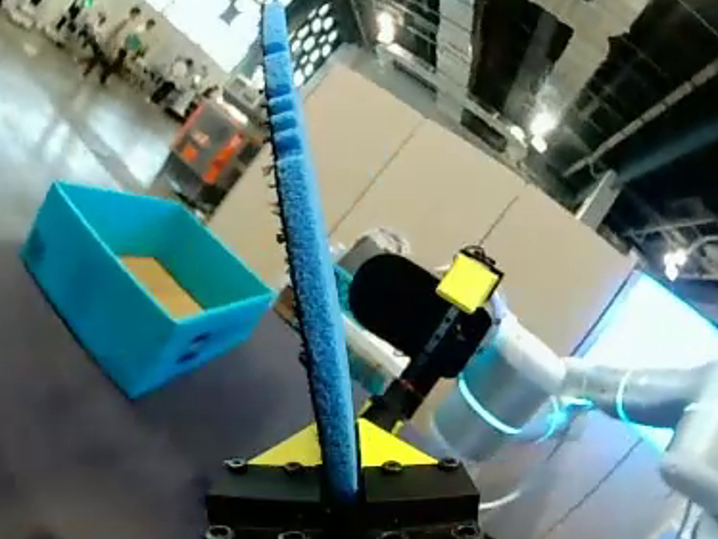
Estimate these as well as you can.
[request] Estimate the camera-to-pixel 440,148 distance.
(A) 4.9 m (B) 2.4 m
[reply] (B)
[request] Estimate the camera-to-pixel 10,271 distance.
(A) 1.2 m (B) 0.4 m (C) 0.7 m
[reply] (B)
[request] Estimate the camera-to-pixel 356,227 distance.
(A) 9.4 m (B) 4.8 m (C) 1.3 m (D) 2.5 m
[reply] (D)
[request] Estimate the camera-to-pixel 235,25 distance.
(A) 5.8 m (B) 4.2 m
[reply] (A)
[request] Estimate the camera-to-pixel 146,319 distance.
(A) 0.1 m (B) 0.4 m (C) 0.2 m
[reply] (B)
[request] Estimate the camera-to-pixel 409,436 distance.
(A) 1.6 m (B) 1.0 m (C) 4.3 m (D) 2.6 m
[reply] (B)
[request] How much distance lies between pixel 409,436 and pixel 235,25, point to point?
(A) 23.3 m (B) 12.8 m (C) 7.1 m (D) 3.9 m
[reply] (C)
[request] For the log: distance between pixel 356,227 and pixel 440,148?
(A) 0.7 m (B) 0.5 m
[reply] (A)
